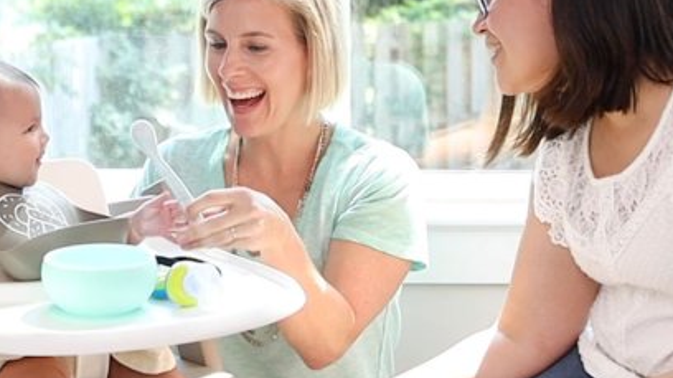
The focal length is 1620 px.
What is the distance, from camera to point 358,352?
2090 mm

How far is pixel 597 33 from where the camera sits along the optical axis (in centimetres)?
161

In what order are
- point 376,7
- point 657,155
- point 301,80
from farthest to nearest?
1. point 376,7
2. point 301,80
3. point 657,155

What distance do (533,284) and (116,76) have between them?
0.90m

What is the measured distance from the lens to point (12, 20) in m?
2.46

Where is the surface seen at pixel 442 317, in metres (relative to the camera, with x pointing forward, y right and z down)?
(2.39, 0.16, 0.19)

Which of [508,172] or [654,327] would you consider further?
[508,172]

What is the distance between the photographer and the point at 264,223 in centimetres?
179

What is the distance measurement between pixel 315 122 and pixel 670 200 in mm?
628

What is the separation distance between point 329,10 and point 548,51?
1.55ft

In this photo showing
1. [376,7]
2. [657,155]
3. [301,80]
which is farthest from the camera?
[376,7]

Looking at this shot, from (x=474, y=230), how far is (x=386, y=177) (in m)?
0.33

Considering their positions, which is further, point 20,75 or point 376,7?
point 376,7

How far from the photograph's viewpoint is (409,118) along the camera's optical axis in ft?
8.15

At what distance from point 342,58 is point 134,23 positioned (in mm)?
516

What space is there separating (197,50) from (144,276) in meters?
0.80

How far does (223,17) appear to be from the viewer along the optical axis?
2012mm

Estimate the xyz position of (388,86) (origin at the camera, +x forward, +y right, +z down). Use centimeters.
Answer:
(248, 8, -16)

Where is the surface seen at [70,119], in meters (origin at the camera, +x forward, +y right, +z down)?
(2.49, -0.41, -0.11)

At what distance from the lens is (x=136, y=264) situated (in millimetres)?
1545

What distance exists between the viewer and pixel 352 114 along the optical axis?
2496 mm

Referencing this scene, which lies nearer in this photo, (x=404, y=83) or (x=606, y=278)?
(x=606, y=278)

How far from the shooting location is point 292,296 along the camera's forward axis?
1628mm
